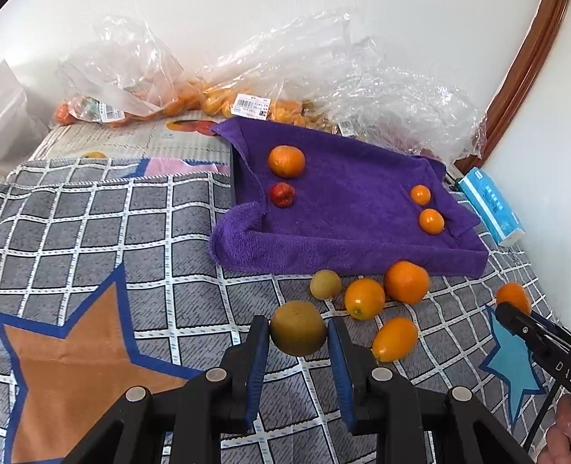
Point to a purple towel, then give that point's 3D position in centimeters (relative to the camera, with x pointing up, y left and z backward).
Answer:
(346, 232), at (0.0, -6.3, -27.2)

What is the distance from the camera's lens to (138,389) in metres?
0.060

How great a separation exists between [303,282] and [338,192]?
14.3cm

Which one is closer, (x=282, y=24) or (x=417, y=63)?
(x=282, y=24)

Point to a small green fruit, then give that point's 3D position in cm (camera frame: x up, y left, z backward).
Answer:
(325,284), at (-4.1, -3.1, -20.4)

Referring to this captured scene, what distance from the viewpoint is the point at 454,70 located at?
0.458 meters

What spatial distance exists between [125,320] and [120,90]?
250mm

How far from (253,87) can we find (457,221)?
367 millimetres

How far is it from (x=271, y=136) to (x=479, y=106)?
63.1 cm

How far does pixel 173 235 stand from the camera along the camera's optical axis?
20.7 centimetres

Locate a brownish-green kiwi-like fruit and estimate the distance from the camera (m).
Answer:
(298,333), 0.110 m

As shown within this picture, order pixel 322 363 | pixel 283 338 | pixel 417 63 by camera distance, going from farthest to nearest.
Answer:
pixel 417 63 > pixel 322 363 > pixel 283 338

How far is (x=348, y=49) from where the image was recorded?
1.291 feet

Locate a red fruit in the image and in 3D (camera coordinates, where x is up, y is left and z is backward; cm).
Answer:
(283, 195), at (3.5, 0.2, -25.7)

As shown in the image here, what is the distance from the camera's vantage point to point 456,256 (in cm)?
26.2

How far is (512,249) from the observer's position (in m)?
0.417

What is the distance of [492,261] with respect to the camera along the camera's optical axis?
33.1 centimetres

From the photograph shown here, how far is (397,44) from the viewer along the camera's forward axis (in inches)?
16.25

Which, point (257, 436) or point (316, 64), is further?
point (316, 64)

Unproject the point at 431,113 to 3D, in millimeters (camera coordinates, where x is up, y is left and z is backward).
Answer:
(204, -239, -367)

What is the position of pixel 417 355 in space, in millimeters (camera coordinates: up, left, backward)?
(-106, -116, -196)
